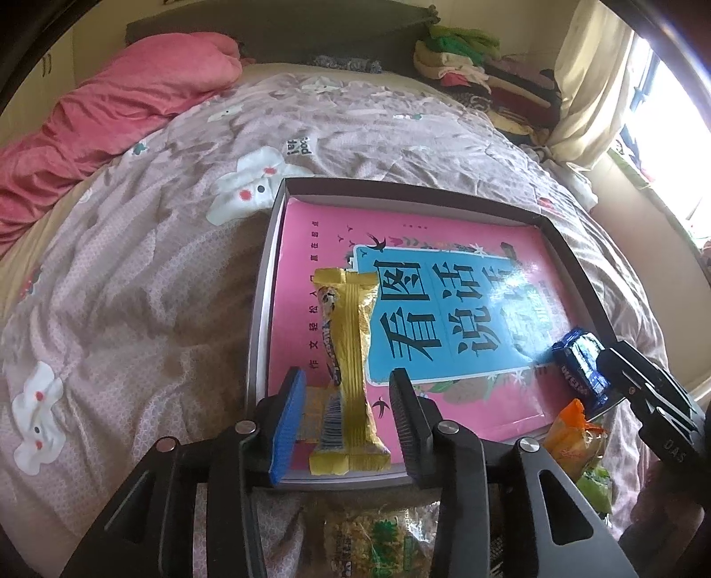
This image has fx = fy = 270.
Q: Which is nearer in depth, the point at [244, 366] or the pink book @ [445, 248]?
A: Looks like the point at [244, 366].
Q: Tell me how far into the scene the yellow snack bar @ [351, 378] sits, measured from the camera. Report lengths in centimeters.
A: 12.5 centimeters from the camera.
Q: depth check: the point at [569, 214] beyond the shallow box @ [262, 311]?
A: Yep
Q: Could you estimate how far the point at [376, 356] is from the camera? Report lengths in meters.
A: The depth is 0.166 meters.
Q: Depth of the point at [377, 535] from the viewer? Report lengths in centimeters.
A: Approximately 8.9 centimeters.
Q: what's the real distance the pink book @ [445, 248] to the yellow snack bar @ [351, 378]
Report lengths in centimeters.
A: That's roughly 15.7 centimeters.
